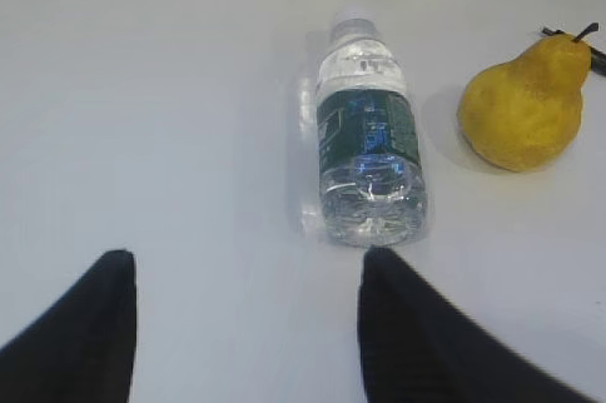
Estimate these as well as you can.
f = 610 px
1. If the yellow pear were pushed to the right in the image, would it end up nearer the photo's centre?
A: yes
B: no
B
2. If the frame stays fixed, which way must the picture move to put the yellow pear in the centre, right or left?
A: left
B: right
A
3. Ranked by vertical place in the image, with rank 1 nearest the top edge, which of the bottle @ (373, 195) or the yellow pear has the higher-numbered rank?
A: the bottle
B: the yellow pear
A
